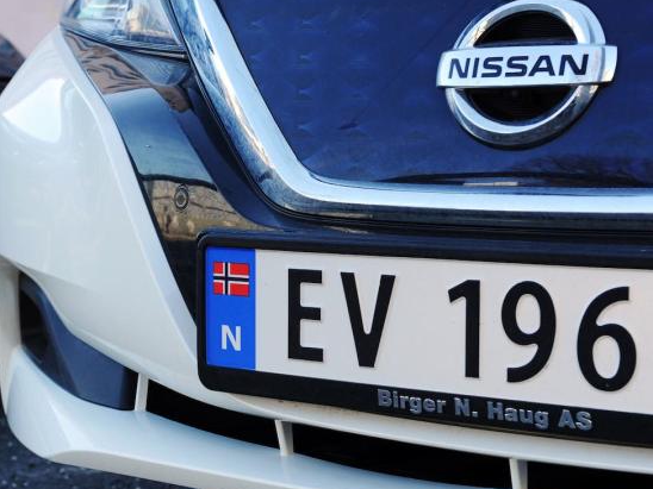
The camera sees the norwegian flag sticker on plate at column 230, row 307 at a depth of 1.90 m.
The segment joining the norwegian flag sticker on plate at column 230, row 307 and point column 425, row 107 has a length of 0.27 m.
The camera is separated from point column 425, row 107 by 1.83 m.
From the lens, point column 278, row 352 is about 1.88 m away.
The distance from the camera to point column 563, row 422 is 1.75 m.
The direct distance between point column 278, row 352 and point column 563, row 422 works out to 0.28 m.
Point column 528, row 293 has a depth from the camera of 1.75 m.
